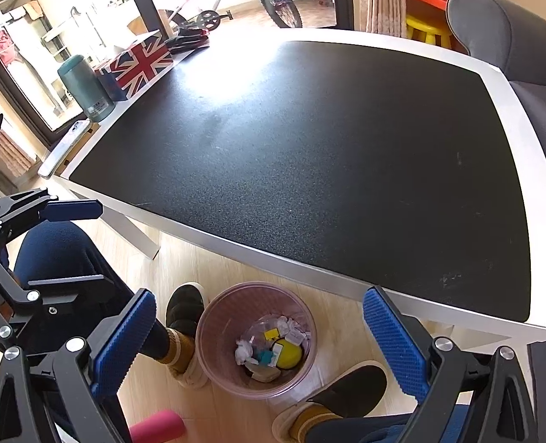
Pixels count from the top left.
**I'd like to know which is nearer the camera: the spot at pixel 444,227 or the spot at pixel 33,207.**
the spot at pixel 33,207

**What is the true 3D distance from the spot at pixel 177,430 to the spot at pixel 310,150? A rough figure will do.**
679 millimetres

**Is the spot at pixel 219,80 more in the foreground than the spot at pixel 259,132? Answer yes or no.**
no

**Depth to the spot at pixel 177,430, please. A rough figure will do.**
453 millimetres

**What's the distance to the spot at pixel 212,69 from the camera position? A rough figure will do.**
427 millimetres

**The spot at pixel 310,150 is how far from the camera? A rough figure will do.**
267 millimetres

